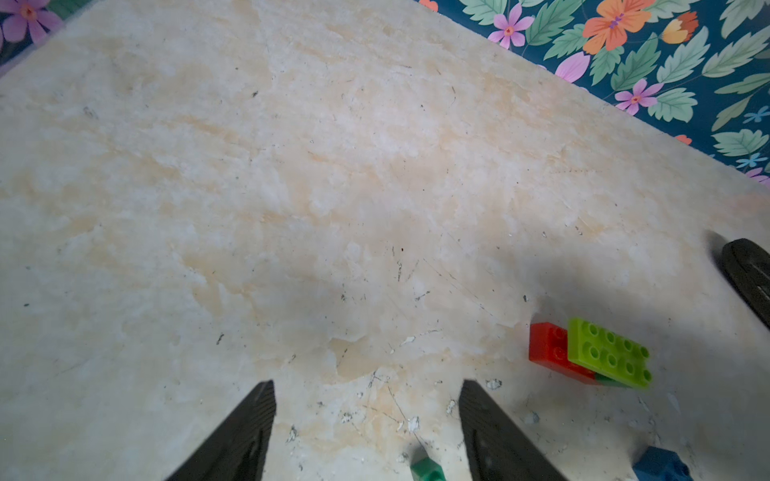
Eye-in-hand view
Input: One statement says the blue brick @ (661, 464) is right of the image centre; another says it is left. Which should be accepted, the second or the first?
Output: the first
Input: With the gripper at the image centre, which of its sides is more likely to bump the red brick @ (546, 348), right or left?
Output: right
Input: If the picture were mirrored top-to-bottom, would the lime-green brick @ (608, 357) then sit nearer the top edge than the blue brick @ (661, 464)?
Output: no
